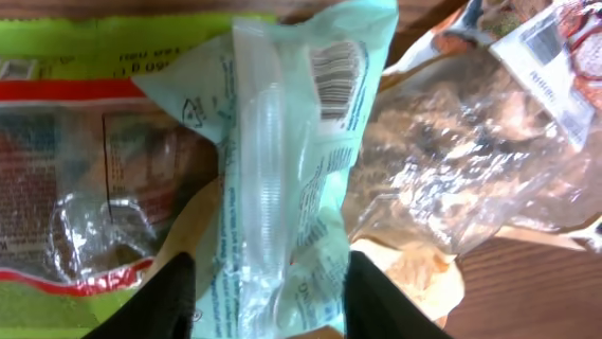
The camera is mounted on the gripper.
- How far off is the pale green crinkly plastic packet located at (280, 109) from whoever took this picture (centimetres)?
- About 9.0 centimetres
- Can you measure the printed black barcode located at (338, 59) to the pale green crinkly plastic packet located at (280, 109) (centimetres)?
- About 2.5 centimetres
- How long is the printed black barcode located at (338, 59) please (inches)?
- About 0.8 inches
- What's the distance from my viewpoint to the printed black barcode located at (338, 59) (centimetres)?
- About 9.9 centimetres
